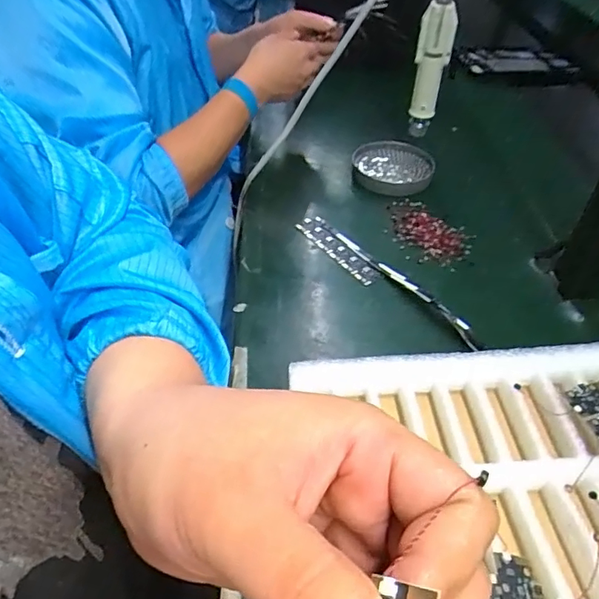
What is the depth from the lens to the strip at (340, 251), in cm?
60.1
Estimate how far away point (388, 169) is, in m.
0.718
